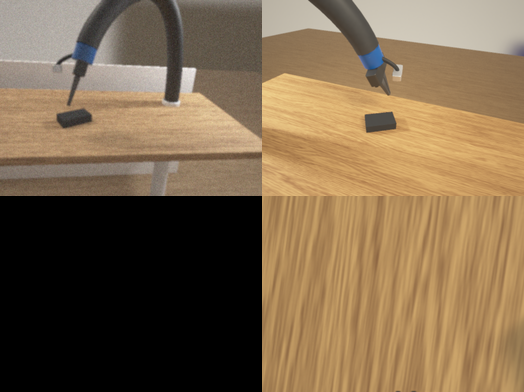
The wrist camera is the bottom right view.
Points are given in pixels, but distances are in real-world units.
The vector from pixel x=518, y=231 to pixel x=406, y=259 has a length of 5.5 cm.
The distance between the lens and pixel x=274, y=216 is 24.3 cm.
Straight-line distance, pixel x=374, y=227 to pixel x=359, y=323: 4.7 cm.
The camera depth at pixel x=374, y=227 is 22.2 cm.
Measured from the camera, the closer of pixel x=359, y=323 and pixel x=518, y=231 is pixel x=518, y=231.
